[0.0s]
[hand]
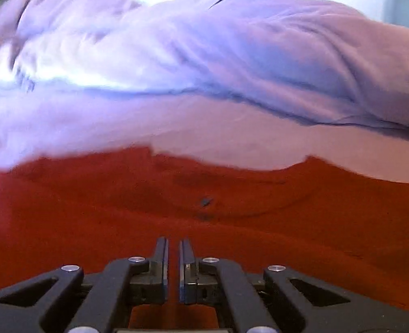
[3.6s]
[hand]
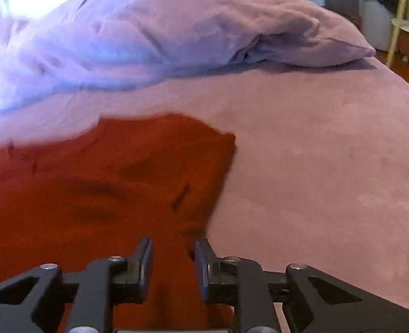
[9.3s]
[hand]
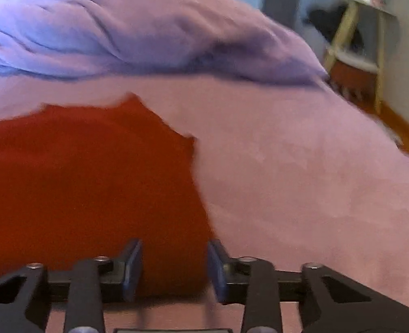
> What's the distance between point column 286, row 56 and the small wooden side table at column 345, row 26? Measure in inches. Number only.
58.8
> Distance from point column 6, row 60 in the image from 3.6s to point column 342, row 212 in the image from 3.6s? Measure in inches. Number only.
29.1
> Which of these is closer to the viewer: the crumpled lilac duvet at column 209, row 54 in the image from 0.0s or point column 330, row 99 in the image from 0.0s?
point column 330, row 99 in the image from 0.0s
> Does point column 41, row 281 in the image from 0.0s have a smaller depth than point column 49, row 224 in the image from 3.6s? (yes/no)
yes
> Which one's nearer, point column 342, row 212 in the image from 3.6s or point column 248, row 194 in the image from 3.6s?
point column 342, row 212 in the image from 3.6s
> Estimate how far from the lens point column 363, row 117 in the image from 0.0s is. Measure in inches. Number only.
15.2
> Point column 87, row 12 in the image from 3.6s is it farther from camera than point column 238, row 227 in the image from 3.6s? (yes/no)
yes
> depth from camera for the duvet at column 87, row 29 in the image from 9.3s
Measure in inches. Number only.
17.4
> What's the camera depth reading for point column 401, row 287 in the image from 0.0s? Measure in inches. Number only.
6.2
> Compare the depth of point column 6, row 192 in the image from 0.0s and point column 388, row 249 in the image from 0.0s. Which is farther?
point column 6, row 192 in the image from 0.0s
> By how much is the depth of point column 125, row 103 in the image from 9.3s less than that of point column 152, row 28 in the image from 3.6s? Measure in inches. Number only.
5.8
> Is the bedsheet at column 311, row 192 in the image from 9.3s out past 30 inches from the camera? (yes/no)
no
